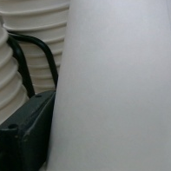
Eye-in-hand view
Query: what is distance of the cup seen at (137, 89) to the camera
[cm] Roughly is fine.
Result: 6
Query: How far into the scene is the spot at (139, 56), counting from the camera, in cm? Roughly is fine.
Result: 6
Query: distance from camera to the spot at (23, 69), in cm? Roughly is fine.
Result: 17
